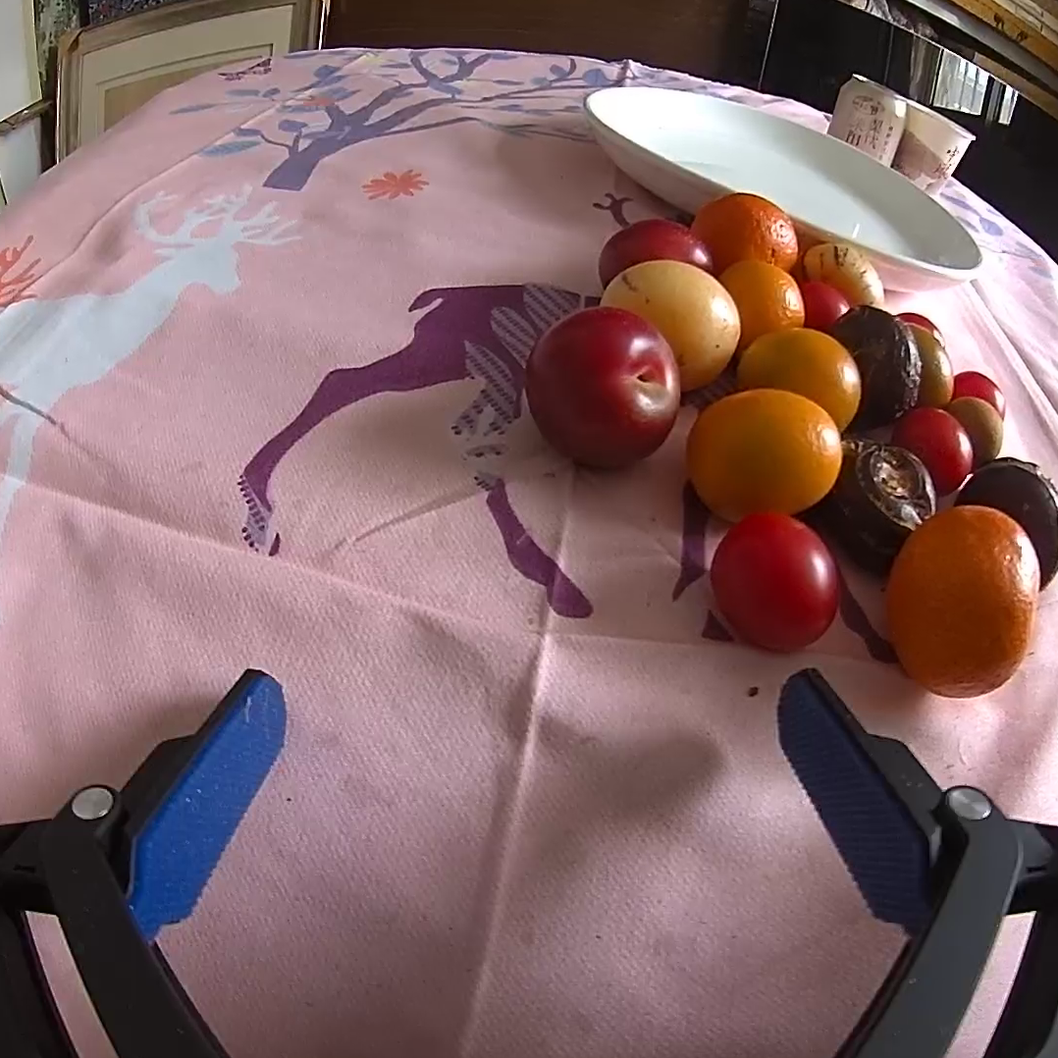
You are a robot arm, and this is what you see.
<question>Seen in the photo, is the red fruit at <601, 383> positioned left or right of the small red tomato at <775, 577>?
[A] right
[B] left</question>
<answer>B</answer>
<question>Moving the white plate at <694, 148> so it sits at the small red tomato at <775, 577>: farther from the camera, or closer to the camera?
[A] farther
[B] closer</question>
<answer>B</answer>
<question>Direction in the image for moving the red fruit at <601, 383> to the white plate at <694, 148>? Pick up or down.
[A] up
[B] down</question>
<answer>A</answer>
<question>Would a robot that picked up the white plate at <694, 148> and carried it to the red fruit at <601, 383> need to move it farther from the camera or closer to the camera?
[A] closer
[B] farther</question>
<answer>A</answer>
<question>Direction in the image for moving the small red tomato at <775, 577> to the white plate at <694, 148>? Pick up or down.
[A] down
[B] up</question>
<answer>B</answer>
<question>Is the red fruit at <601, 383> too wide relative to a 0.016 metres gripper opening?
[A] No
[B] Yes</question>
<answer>B</answer>
